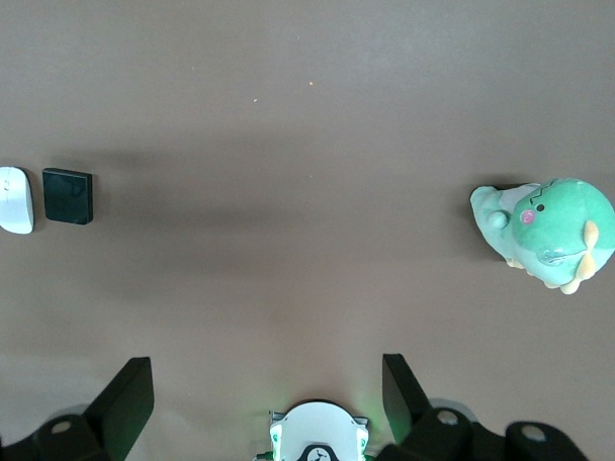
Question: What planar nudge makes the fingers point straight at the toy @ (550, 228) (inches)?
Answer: 11.6 in to the right / 0.8 in up

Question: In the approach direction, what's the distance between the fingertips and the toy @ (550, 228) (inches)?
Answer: ~10.4 in

